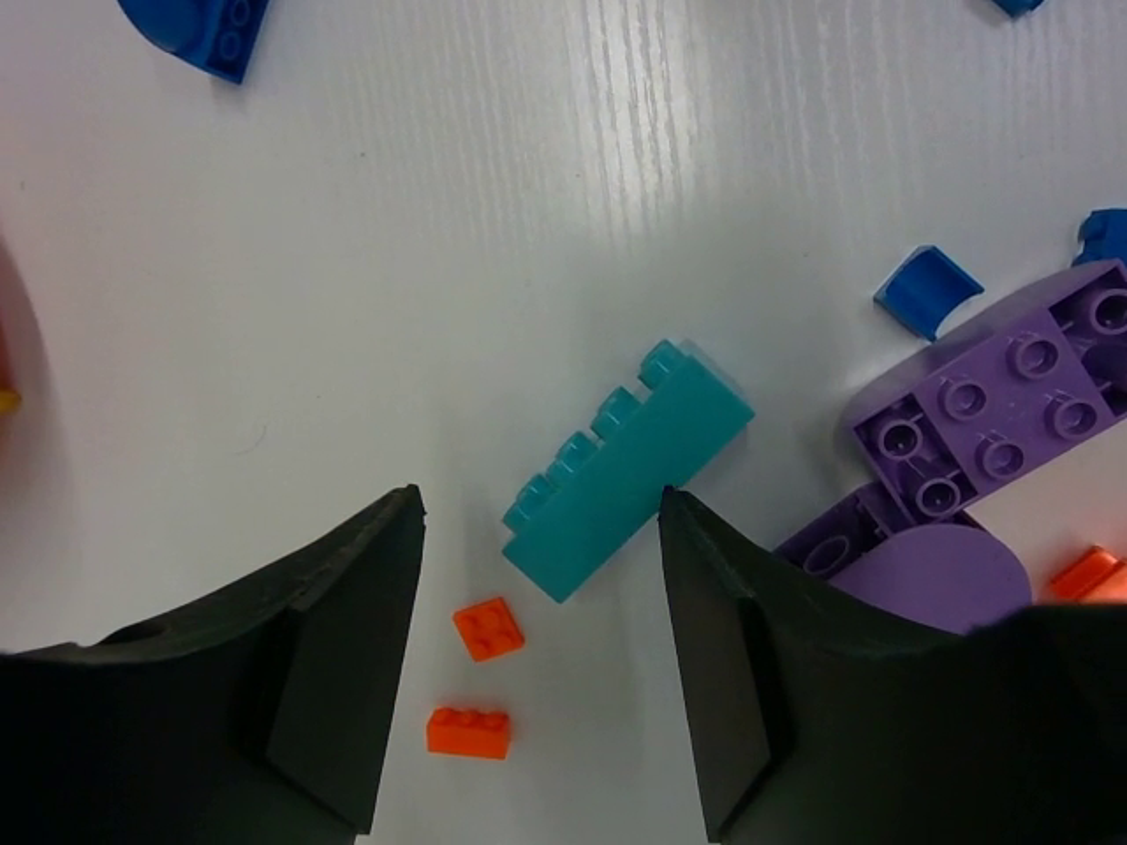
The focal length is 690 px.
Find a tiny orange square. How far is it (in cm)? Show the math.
Position in the image: (490, 634)
Opposite edges: (476, 605), (501, 654)
Size in the image = √((501 − 476)² + (654 − 605)²) = 55 px
Real size ≈ 1.6 cm
Distance = focal length × real size ÷ size in the image = 690 × 1.6 ÷ 55 = 20.1 cm
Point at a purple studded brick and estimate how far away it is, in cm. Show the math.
Position in the image: (1027, 379)
Opposite edges: (970, 320), (1048, 460)
Size in the image = √((1048 − 970)² + (460 − 320)²) = 160 px
Real size ≈ 3.5 cm
Distance = focal length × real size ÷ size in the image = 690 × 3.5 ÷ 160 = 15.1 cm
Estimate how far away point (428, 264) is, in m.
0.179
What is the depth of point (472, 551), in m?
0.197
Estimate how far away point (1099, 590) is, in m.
0.164
